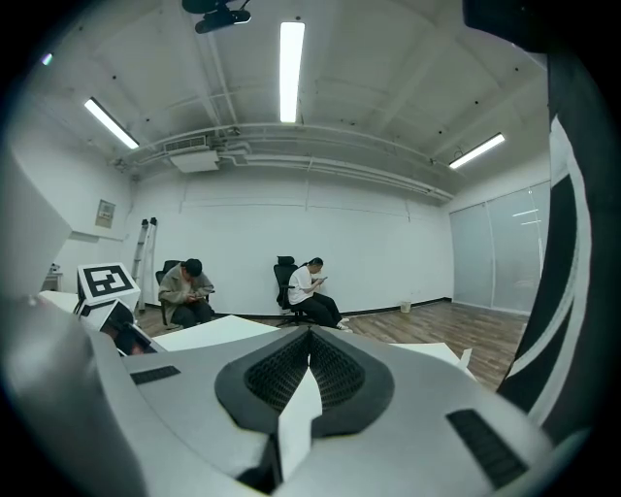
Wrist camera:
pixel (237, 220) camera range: 250.9 centimetres
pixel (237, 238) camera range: 248.6 centimetres
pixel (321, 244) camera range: 275.4 centimetres
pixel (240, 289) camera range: 242.3 centimetres
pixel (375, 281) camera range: 289.1 centimetres
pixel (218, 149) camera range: 196.6 centimetres
